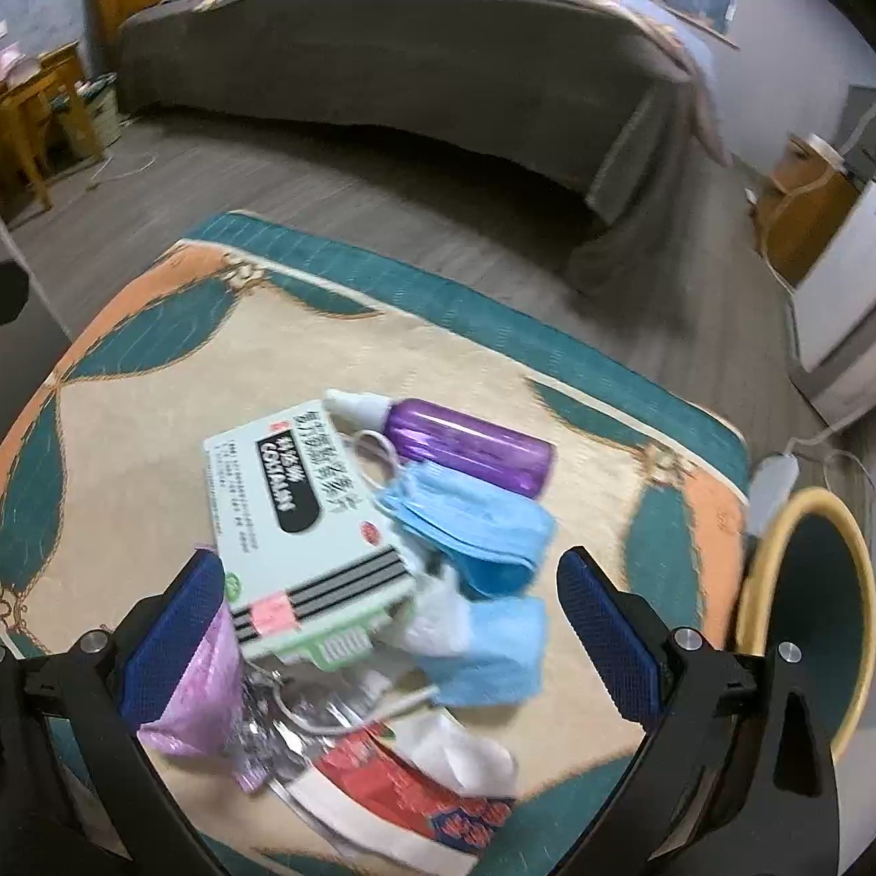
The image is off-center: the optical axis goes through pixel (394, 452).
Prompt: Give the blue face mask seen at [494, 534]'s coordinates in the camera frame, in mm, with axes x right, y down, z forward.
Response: (46, 41, 176)

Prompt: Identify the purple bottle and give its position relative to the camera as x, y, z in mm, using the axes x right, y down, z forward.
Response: (17, -6, 212)

